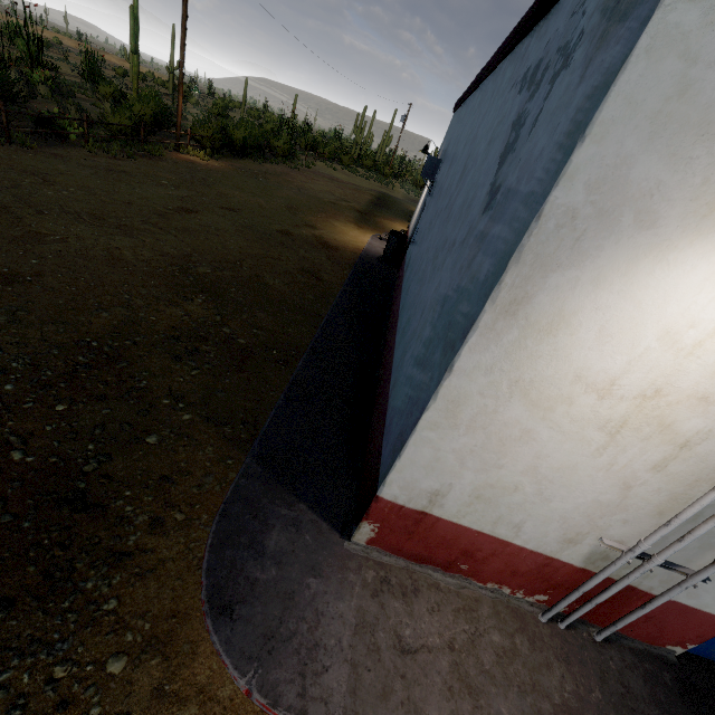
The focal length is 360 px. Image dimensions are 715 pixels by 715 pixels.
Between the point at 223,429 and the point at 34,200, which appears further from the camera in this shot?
the point at 34,200

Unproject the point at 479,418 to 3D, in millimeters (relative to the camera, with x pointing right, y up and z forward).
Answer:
(892, -444, 2605)

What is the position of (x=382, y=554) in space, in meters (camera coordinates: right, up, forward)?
(0.25, -1.97, 3.58)

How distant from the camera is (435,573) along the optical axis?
359 centimetres

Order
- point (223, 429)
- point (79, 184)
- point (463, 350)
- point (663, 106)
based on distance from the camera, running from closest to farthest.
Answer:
point (663, 106) → point (463, 350) → point (223, 429) → point (79, 184)

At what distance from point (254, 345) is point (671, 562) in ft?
18.1

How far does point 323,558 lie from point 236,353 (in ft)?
10.7

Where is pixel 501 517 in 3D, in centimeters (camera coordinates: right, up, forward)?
(124, -139, 309)

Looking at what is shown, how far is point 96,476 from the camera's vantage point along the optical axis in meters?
3.34

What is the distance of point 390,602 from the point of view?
323 cm

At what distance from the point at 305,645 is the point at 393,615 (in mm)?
820

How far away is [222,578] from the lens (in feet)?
9.71

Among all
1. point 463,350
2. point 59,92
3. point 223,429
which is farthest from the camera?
point 59,92

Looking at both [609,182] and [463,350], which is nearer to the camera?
[609,182]

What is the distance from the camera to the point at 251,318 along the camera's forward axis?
6.42 meters

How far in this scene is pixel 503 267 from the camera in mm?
2127

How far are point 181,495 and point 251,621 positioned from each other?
1.31 meters

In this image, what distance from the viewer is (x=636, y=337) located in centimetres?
215

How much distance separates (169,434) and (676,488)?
15.2ft

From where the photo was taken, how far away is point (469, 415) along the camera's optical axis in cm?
260

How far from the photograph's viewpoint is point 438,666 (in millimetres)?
2947

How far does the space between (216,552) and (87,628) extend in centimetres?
92

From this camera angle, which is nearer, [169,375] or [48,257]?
[169,375]
